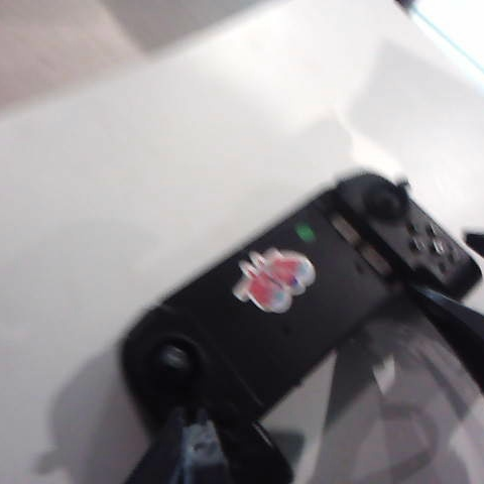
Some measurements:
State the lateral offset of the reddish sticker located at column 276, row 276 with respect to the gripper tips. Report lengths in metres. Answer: It comes to 0.034 metres to the right.
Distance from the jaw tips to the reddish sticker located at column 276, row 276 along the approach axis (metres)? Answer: The reddish sticker located at column 276, row 276: 0.163 metres.
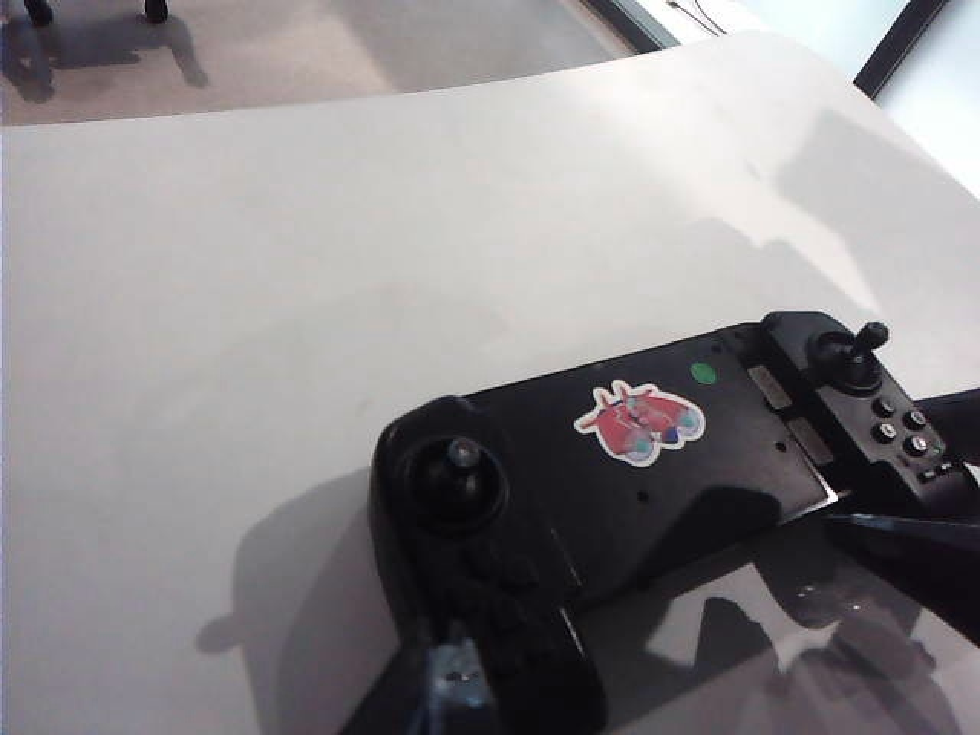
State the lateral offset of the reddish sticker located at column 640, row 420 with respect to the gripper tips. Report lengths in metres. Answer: It comes to 0.058 metres to the right.
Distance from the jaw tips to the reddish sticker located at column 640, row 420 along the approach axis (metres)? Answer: The reddish sticker located at column 640, row 420: 0.147 metres.
